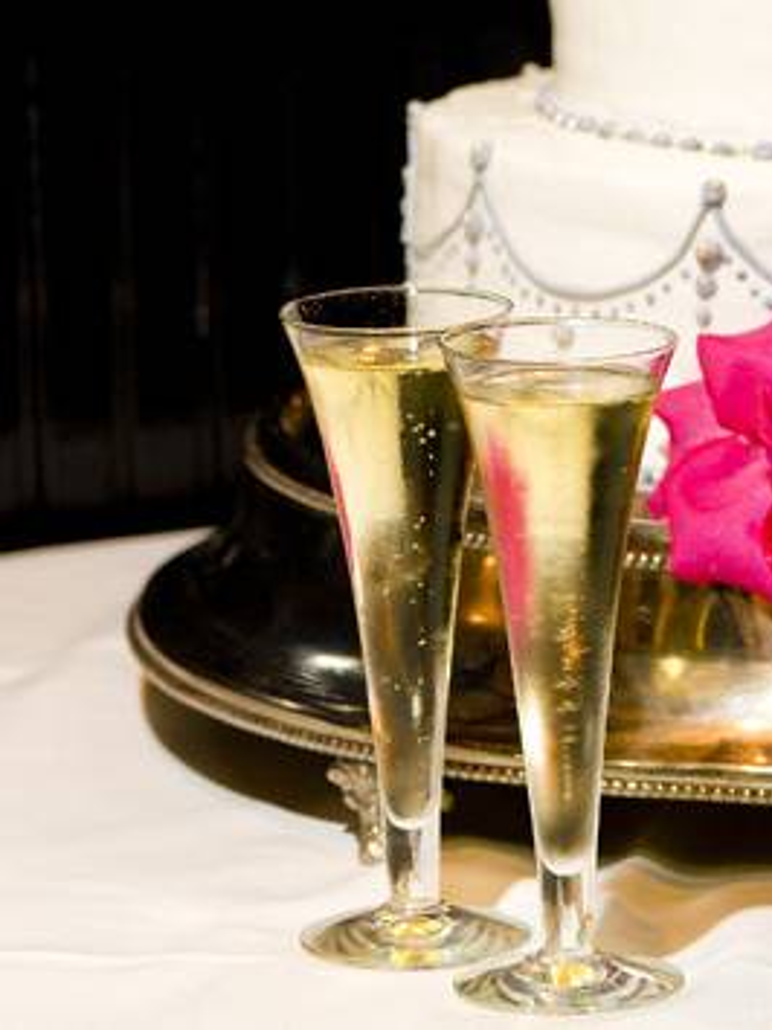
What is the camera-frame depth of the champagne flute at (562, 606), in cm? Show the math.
Opposite edges: (558, 318), (566, 1016)
Actual span parallel to the image plane ~ 39.3 cm
Apparent span = sqrt((566 - 558)**2 + (1016 - 318)**2) = 698 px
Focal length ~ 5650 px
Depth = focal length * actual span / apparent span = 5650 * 39.3 / 698 = 318.1 cm
